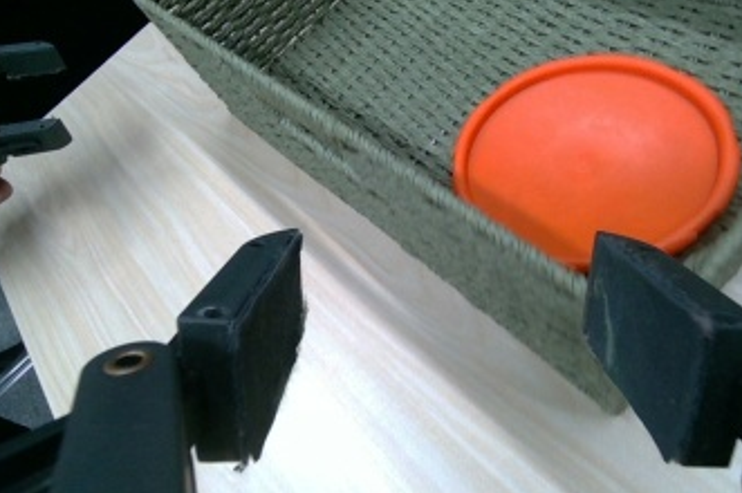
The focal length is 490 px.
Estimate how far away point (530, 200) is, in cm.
27.3
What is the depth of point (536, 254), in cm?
15.3
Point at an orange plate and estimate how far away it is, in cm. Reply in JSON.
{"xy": [599, 149], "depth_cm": 27.4}
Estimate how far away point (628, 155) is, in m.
0.267
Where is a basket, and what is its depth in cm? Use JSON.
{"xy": [353, 52], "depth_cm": 40.9}
